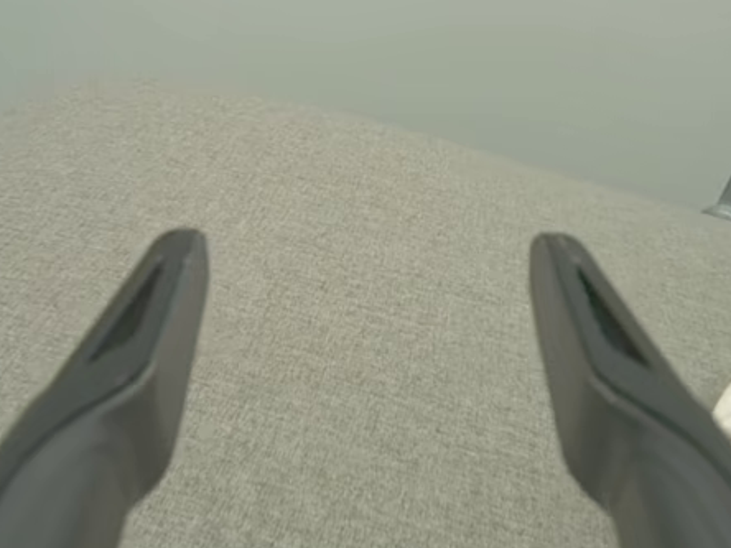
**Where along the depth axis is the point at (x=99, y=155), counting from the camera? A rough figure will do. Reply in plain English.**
The estimated depth of the point at (x=99, y=155) from the camera is 37cm.

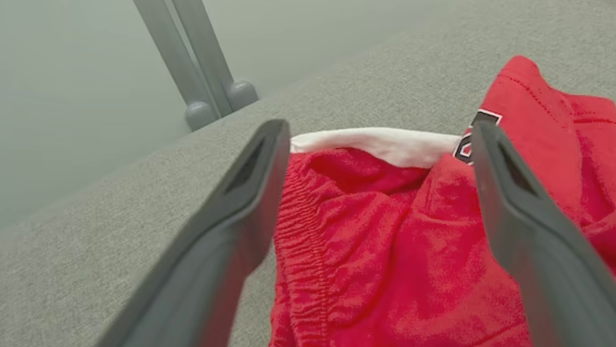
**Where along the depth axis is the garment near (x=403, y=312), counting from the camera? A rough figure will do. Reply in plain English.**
The estimated depth of the garment near (x=403, y=312) from the camera is 18cm.

